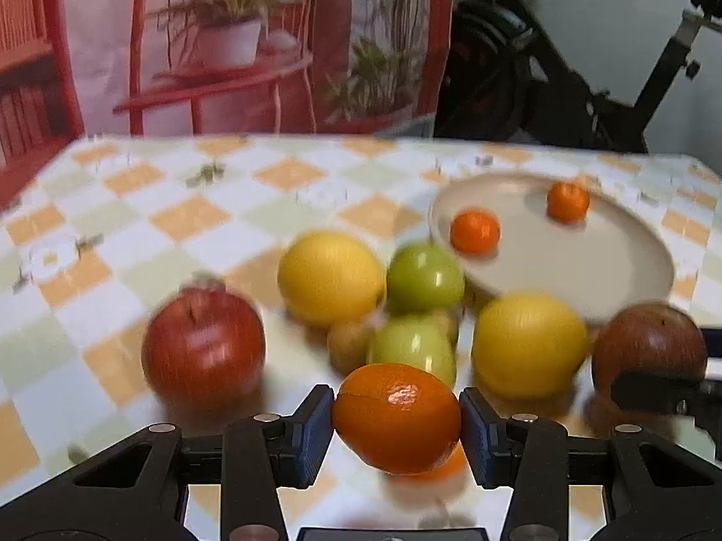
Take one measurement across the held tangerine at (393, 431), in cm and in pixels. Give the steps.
True span ≈ 3.3 cm
Edge pixels: (379, 469), (417, 369)
Span in pixels = √((417 − 379)² + (469 − 369)²) = 107 px
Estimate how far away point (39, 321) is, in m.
0.259
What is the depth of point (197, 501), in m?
0.189
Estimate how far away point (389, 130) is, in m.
1.290
